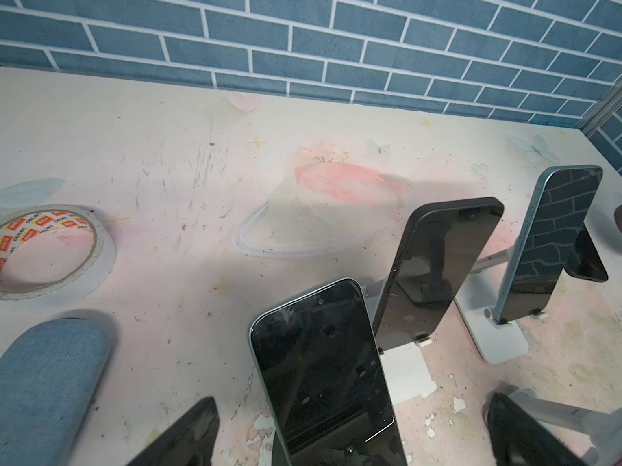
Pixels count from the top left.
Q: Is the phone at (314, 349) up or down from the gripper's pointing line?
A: down
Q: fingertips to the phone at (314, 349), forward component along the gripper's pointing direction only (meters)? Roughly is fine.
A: approx. 0.05 m
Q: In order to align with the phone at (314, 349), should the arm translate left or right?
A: left
